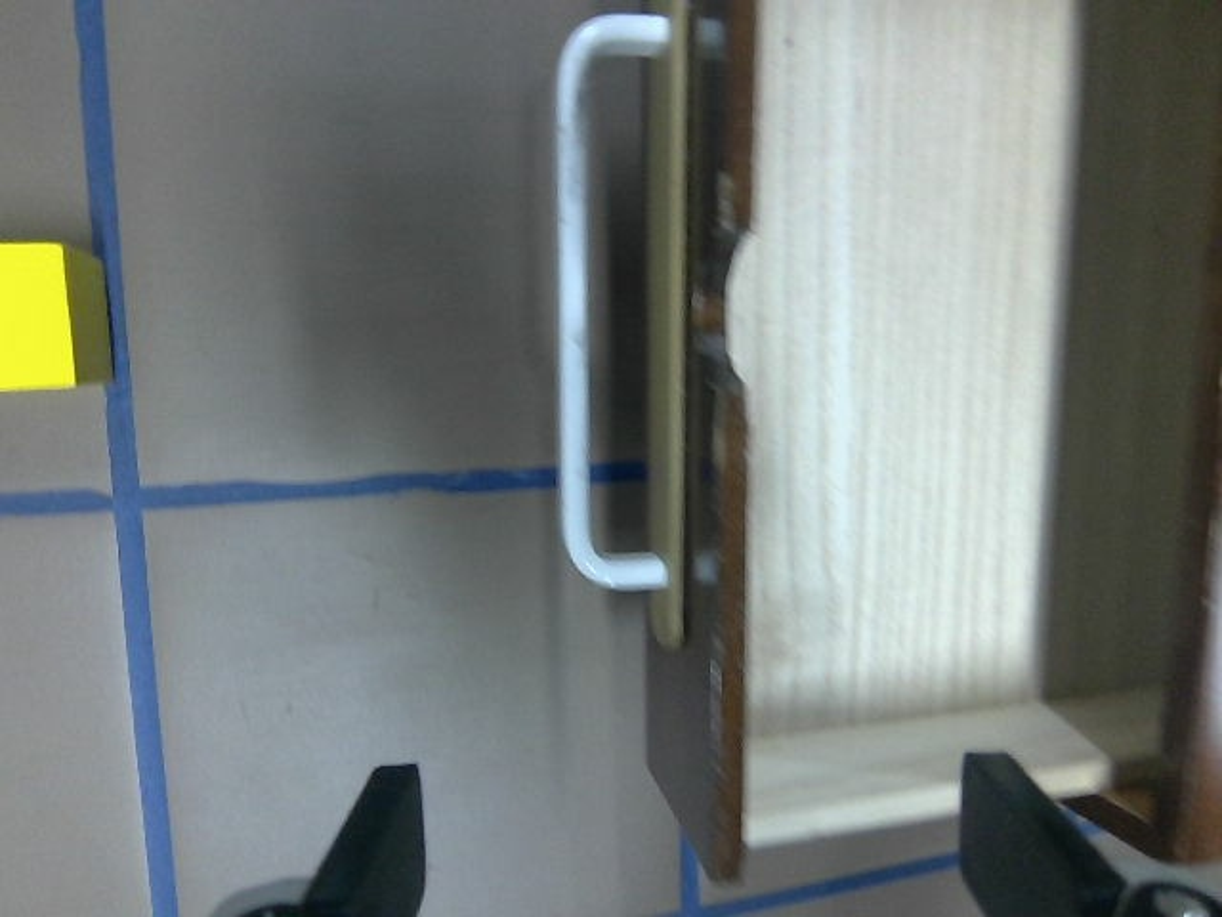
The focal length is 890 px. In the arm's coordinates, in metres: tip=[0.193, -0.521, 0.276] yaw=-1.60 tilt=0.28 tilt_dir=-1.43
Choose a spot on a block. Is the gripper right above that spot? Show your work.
Block: at (52, 285)
Going straight down, the gripper lands at: (492, 547)
Offset right in the image: about -0.163 m
Offset up in the image: about 0.115 m
Image right, in the arm's axes = (cos(yaw), sin(yaw)) = (cos(-1.60), sin(-1.60)) = (-0.029, -1.000)
Image up, in the arm's axes = (-sin(yaw), cos(yaw)) = (1.000, -0.029)
Move = offset right * image right + offset up * image up = -0.163 * (-0.029, -1.000) + 0.115 * (1.000, -0.029) = (0.120, 0.160) m
Target = tip + move = (0.193, -0.521) + (0.120, 0.160) = (0.313, -0.361) m
Length of the move = sqrt(0.120^2 + 0.160^2) = 0.200 m
Lined up (within 0.02 m)? 0.200 >= 0.02, so no
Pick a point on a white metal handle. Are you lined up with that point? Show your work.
White metal handle: at (625, 33)
Going straight down, the gripper lands at: (492, 547)
Offset right in the image: about 0.035 m
Offset up in the image: about 0.192 m
Image right, in the arm's axes = (cos(yaw), sin(yaw)) = (cos(-1.60), sin(-1.60)) = (-0.029, -1.000)
Image up, in the arm's axes = (-sin(yaw), cos(yaw)) = (1.000, -0.029)
Move = offset right * image right + offset up * image up = 0.035 * (-0.029, -1.000) + 0.192 * (1.000, -0.029) = (0.191, -0.041) m
Target = tip + move = (0.193, -0.521) + (0.191, -0.041) = (0.384, -0.562) m
Length of the move = sqrt(0.191^2 + (-0.041)^2) = 0.195 m
Lined up (within 0.02 m)? 0.195 >= 0.02, so no
